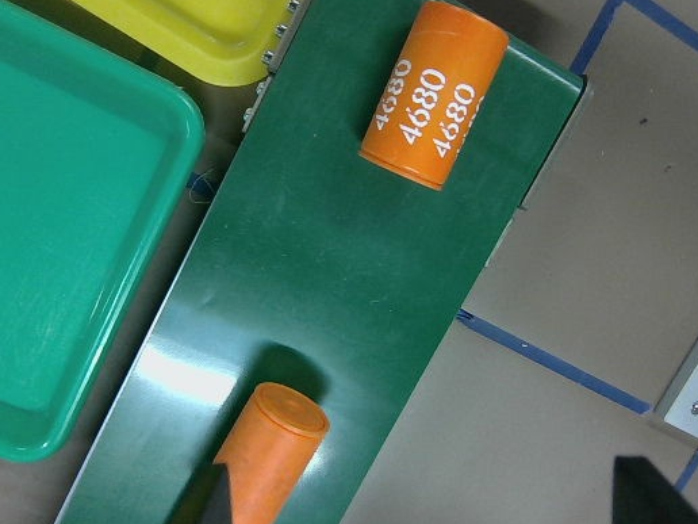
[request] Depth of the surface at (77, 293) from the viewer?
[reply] 40.0 cm.
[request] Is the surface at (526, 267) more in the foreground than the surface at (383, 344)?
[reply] No.
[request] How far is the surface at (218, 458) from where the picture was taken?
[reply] 35.4 cm.
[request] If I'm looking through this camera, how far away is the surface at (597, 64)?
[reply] 40.3 cm.
